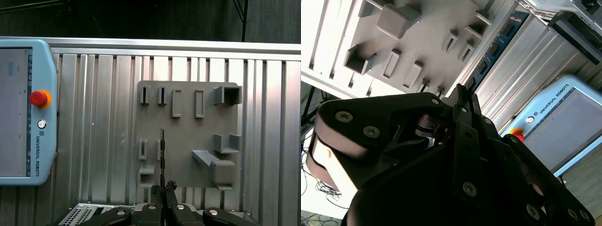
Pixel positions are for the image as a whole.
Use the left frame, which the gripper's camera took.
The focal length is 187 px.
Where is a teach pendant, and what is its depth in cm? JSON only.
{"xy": [21, 108], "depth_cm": 37.1}
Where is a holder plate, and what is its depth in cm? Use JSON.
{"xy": [188, 141], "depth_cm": 38.3}
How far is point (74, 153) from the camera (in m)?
0.396
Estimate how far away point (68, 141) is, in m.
0.397
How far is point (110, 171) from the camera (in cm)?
39.3
